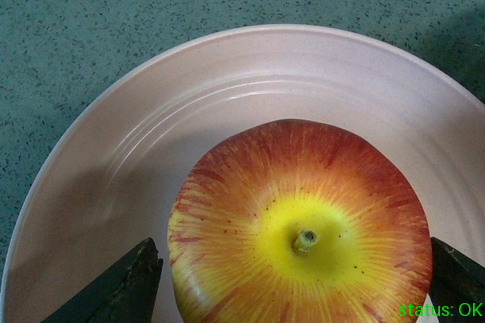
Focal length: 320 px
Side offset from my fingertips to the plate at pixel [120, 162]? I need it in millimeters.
Left 68 millimeters
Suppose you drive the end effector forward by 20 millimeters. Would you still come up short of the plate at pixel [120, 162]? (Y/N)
Y
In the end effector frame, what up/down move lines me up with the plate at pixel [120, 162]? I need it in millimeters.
Up 5 millimeters
